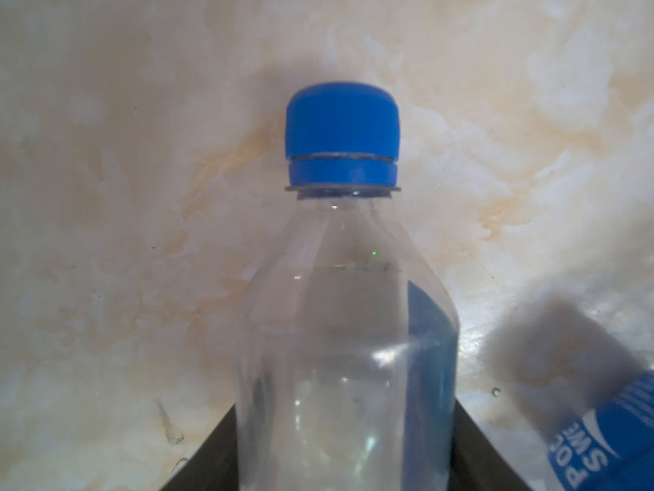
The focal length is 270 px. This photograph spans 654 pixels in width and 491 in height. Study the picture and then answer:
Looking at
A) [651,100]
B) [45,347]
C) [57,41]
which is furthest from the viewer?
[45,347]

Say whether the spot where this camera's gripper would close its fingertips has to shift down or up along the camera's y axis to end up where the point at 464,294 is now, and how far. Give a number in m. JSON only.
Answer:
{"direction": "up", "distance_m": 0.030}

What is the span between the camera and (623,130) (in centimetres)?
8.3

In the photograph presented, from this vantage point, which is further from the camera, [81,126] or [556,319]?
[81,126]

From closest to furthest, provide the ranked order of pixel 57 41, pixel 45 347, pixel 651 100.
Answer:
pixel 651 100, pixel 57 41, pixel 45 347

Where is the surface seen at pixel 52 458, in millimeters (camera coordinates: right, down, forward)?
(-136, 99, 150)

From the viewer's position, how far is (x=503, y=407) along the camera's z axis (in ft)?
0.347

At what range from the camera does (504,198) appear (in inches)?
3.67

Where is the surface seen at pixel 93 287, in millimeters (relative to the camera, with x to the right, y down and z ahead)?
(-103, 17, 130)

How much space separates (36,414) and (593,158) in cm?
26.1

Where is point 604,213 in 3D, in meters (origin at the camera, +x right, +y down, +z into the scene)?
(0.096, -0.010, 0.088)

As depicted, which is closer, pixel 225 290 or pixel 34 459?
pixel 225 290

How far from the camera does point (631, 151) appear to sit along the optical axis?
0.275 feet

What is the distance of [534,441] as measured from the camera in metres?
0.106

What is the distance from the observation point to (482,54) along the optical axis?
87mm

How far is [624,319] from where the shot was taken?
3.65 inches

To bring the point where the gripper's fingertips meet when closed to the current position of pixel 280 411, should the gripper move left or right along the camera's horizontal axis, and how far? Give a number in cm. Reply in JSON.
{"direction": "left", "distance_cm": 1.8}

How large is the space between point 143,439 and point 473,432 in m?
0.147

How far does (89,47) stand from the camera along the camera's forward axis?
0.366 feet

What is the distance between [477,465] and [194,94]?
0.454 feet

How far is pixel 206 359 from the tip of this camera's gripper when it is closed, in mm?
65

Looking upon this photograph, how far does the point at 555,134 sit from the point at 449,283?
0.196 ft

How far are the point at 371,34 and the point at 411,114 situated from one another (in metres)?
0.030

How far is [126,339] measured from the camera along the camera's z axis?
131 millimetres

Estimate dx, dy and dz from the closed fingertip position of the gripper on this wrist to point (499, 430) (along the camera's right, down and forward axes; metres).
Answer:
(0.063, 0.021, 0.012)

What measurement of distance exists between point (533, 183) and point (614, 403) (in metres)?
0.070

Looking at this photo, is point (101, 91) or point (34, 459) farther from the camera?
point (34, 459)
